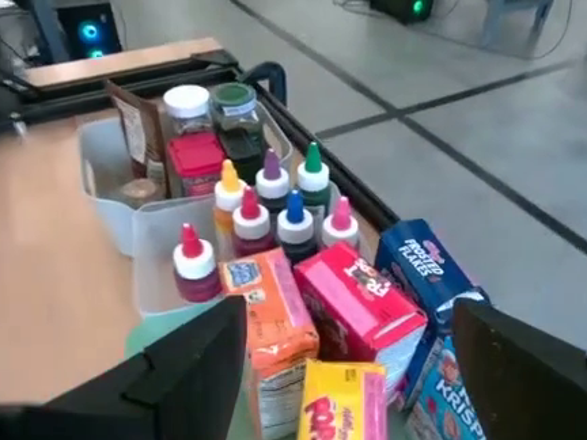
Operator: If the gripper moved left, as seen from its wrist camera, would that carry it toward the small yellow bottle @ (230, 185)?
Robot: yes
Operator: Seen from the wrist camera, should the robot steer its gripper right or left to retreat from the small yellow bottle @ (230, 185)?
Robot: right
